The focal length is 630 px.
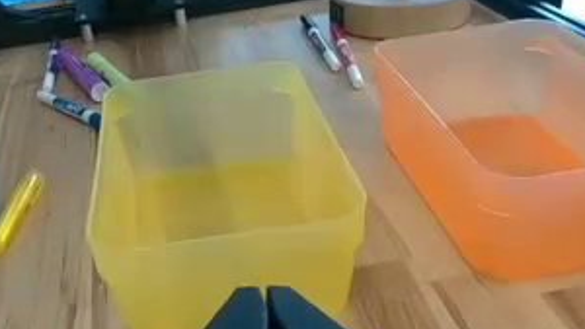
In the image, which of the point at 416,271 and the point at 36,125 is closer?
the point at 416,271

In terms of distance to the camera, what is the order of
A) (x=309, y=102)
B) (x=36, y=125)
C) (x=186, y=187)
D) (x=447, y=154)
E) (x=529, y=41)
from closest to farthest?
(x=447, y=154) → (x=309, y=102) → (x=186, y=187) → (x=529, y=41) → (x=36, y=125)

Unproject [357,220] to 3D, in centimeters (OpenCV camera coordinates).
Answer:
(2.7, 2.4, 27.5)

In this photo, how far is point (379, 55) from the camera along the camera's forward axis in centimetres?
43.0

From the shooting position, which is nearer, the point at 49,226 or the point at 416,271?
the point at 416,271

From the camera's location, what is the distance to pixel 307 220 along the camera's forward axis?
385 mm

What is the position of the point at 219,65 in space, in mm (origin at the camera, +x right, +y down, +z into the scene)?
(-72, -94, 608)

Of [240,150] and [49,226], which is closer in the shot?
[49,226]

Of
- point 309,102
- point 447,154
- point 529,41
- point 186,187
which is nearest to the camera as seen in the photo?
point 447,154

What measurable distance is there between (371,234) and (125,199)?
14.7cm

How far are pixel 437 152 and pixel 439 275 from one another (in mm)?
65

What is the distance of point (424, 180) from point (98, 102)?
0.993 ft

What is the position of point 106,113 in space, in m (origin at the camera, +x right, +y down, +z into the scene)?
(-0.113, -0.031, 0.375)

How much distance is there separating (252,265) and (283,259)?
14 millimetres

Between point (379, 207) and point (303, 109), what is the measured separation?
0.247 feet

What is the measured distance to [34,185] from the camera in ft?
1.373

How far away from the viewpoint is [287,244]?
272 mm

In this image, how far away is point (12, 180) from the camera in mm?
442

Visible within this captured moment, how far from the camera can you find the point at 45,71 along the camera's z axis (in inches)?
23.69

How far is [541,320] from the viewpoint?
31.0 cm

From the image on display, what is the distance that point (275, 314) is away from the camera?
0.091 metres

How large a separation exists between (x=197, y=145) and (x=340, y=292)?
0.177 m

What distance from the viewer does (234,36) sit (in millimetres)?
677
